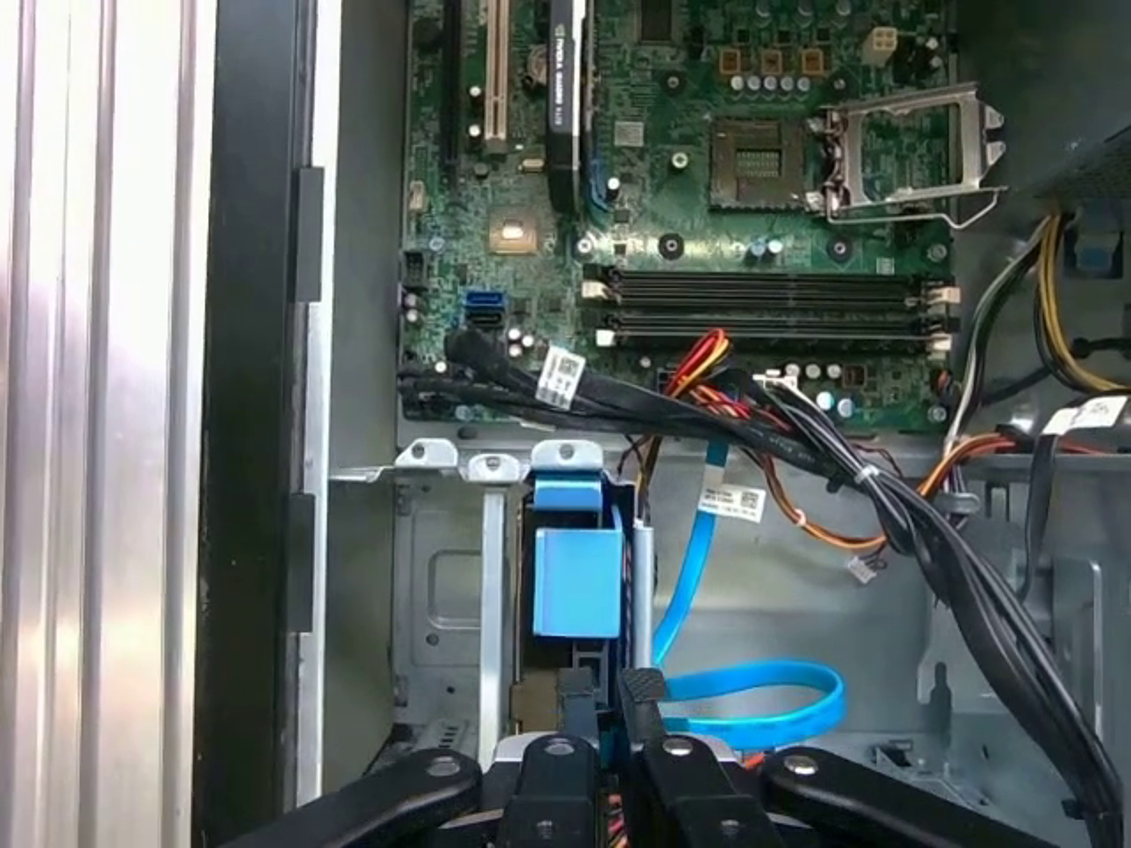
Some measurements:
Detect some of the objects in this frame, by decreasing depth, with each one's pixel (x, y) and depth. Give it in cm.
1. green motherboard: [698, 154], 31.4 cm
2. metal CPU socket bracket: [843, 198], 30.7 cm
3. yellow wire: [1047, 262], 28.9 cm
4. orange wire: [983, 444], 28.1 cm
5. black cable bundle: [1002, 638], 20.4 cm
6. blue plastic latch: [578, 573], 17.0 cm
7. blue plastic latch: [552, 492], 16.7 cm

